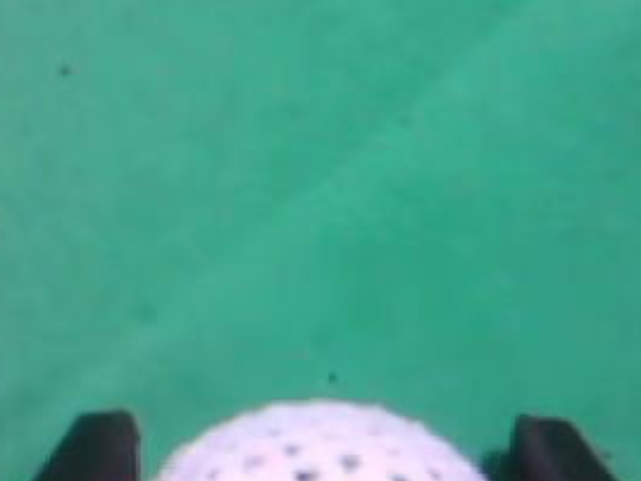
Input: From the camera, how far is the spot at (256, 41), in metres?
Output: 0.116 metres
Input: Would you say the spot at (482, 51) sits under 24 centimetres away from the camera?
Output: yes
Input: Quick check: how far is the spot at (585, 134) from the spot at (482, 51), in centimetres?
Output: 1.3 centimetres
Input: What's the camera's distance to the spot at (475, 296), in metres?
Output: 0.120 metres
